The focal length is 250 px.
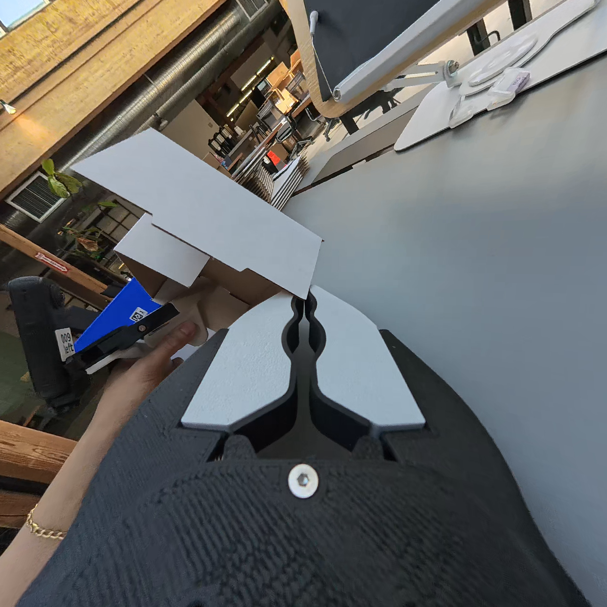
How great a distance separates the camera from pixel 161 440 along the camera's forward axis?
60 mm

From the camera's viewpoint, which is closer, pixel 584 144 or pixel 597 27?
pixel 584 144

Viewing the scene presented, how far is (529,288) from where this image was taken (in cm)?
13.5

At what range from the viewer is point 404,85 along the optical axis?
312 mm

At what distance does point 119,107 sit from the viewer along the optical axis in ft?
15.447

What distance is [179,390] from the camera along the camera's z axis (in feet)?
0.237

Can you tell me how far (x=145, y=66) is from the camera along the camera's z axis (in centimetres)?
456.5

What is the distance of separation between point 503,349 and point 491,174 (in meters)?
0.156

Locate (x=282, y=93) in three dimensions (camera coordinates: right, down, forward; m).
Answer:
(-0.378, -3.834, 4.655)

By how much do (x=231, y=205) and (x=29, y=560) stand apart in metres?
0.315

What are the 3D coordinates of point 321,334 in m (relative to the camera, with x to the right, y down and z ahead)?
(0.007, 0.011, 0.094)

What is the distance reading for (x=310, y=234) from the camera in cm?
14.0

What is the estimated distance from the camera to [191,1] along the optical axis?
4.765 metres

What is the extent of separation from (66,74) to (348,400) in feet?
21.475

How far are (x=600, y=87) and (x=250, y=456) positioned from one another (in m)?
0.318

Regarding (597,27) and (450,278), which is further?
(597,27)

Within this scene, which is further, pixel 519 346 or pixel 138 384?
pixel 138 384
